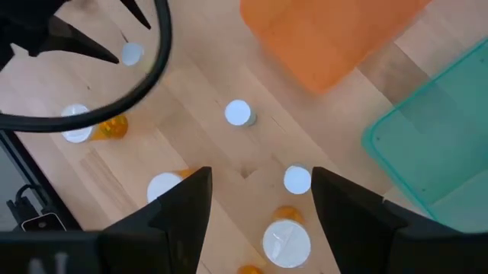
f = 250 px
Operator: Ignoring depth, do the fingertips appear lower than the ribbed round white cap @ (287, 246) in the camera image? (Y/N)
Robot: N.
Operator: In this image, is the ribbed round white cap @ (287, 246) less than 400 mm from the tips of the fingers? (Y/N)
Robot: Y.
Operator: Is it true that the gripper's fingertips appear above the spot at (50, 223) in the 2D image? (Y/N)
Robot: Y.
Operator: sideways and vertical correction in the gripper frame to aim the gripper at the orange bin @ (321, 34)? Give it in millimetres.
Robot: Move the gripper 82 mm to the right and 66 mm up.
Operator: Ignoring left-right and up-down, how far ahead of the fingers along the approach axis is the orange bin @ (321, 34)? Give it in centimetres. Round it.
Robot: Close to 23 cm.
